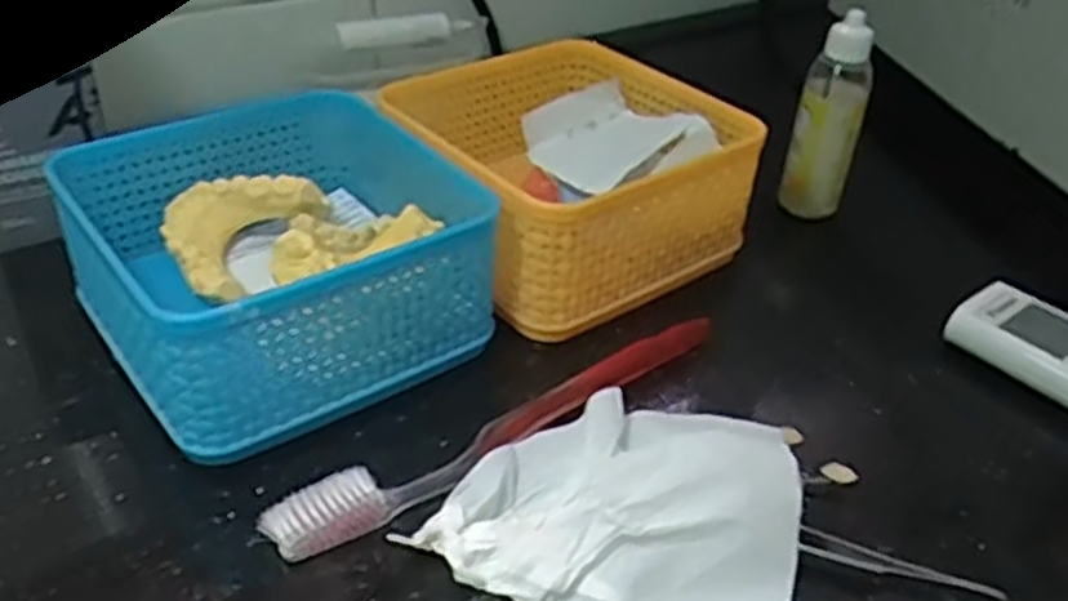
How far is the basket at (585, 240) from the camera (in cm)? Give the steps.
Endpoints: (496, 263), (767, 125)
True size ≈ 13.8 cm
Size in the image = √((767 − 496)² + (263 − 125)²) = 304 px
Focal length ≈ 960 px
Distance = focal length × true size ÷ size in the image = 960 × 13.8 ÷ 304 = 43.6 cm
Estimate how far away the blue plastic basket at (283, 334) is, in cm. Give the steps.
Endpoints: (82, 308), (498, 199)
True size ≈ 16.5 cm
Size in the image = √((498 − 82)² + (308 − 199)²) = 430 px
Distance = focal length × true size ÷ size in the image = 960 × 16.5 ÷ 430 = 36.8 cm
